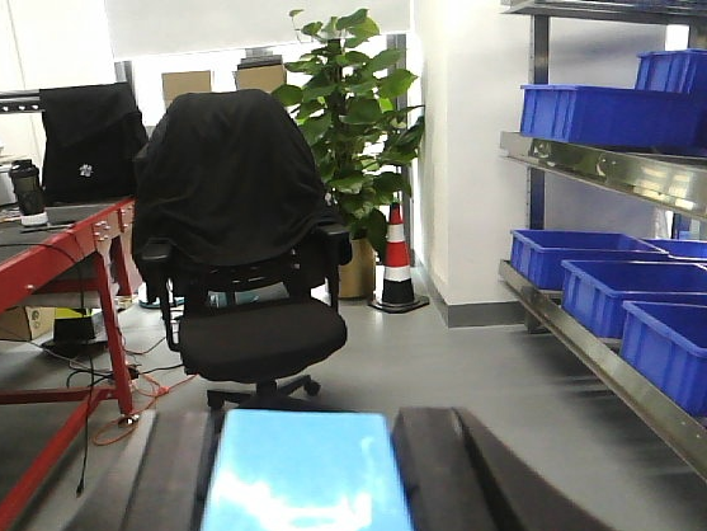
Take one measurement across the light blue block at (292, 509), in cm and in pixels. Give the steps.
Physical size ~ 2.6 cm
Opposite edges: (206, 509), (406, 509)
Size in the image = 406 - 206 = 200 px
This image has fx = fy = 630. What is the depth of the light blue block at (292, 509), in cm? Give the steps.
Distance from the camera = focal length * physical size / size in the image = 630 * 2.6 / 200 = 8.2 cm
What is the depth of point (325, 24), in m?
3.142
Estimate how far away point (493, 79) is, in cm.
248.8
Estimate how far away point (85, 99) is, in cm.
226.4
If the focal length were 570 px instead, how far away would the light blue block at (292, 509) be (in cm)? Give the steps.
Distance from the camera = focal length * physical size / size in the image = 570 * 2.6 / 200 = 7.4 cm
